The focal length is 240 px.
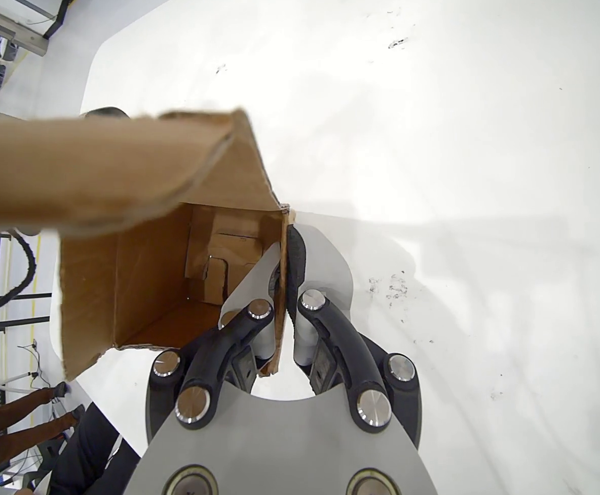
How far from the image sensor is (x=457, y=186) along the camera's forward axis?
14.0 centimetres

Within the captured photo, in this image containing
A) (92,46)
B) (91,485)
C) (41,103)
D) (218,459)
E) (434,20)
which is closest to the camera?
(218,459)

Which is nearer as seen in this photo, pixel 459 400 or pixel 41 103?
pixel 459 400

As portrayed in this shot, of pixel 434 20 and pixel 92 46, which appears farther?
pixel 92 46

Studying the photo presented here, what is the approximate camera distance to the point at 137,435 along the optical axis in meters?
0.285

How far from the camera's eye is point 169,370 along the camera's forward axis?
70mm

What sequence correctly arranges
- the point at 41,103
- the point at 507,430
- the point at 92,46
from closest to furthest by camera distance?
the point at 507,430
the point at 92,46
the point at 41,103

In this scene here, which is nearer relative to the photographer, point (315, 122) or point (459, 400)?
point (459, 400)

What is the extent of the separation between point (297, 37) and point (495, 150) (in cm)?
18.3

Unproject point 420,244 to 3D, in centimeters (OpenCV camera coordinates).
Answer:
(7.2, -0.1, 15.0)

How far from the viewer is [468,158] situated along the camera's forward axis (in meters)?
0.138

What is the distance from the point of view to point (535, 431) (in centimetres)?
11.7

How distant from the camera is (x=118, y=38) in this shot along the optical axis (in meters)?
0.367

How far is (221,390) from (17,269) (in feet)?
11.020

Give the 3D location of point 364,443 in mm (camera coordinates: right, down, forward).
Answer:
(14, 43, 54)

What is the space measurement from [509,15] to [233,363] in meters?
0.233

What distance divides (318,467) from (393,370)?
33mm

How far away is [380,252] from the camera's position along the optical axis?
0.161 metres

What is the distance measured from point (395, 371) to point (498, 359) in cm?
10.1

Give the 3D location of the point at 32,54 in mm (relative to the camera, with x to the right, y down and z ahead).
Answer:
(-3383, -2436, 2518)

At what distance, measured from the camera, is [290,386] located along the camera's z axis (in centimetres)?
18.8

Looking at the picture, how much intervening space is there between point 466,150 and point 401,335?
0.388ft

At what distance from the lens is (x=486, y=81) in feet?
0.434
